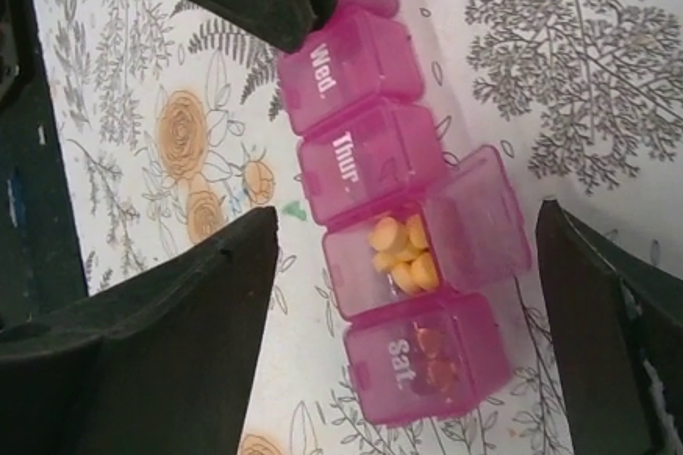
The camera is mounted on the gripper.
The along-axis distance from the fingertips to the pink organizer located at column 358, row 60 works out to 48 mm.
The lateral offset of the pink pill-organizer strip from the gripper fingertips is 4 mm to the right.
The lateral move that lines the hand up with the pink organizer located at column 358, row 60 is 14 mm to the left.
